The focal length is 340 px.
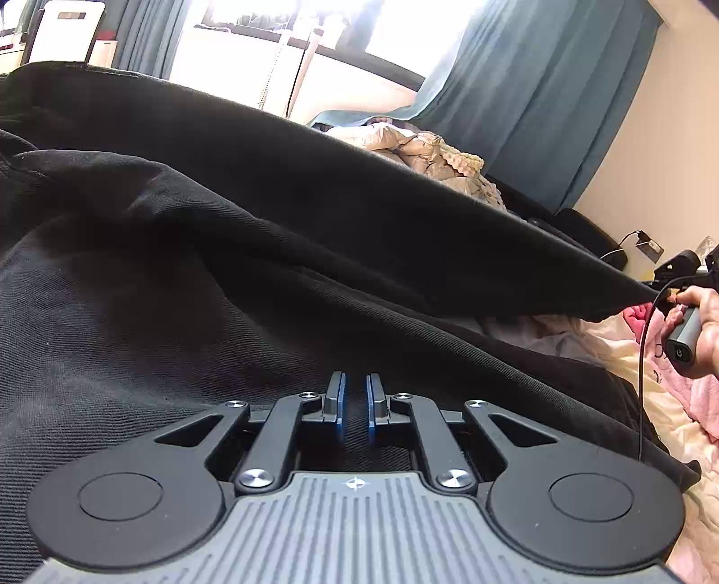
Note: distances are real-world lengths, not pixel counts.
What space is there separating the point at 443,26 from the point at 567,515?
197.8cm

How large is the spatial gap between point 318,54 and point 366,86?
29.8cm

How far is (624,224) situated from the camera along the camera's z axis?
1328 millimetres

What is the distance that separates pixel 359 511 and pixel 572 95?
2.108 metres

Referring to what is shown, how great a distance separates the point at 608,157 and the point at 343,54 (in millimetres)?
1649

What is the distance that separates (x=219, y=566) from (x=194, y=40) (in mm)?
1900

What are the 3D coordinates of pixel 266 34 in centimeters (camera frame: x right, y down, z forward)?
(-43.4, -129.0, 121.8)

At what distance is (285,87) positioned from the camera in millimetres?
1286

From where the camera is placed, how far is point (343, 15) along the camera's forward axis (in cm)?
87.6

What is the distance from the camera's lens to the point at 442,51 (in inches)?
48.59

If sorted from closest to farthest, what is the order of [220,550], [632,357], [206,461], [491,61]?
[220,550] < [206,461] < [632,357] < [491,61]

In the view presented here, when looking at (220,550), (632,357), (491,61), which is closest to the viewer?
(220,550)

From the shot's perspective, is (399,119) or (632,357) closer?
(632,357)

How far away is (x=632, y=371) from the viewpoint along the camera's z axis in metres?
0.426

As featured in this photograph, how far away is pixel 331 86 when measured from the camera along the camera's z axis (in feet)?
4.610

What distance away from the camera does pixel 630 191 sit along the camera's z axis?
1.304 meters

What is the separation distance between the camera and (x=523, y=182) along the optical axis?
5.493ft

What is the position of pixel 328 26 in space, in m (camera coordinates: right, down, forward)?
(-0.099, -1.013, 0.938)

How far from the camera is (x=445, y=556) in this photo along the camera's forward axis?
38 millimetres

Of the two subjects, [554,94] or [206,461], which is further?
[554,94]

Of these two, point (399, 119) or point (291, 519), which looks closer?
point (291, 519)

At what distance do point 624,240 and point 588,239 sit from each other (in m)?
0.222

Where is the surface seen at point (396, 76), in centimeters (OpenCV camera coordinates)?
(20.8, -112.6, 141.9)
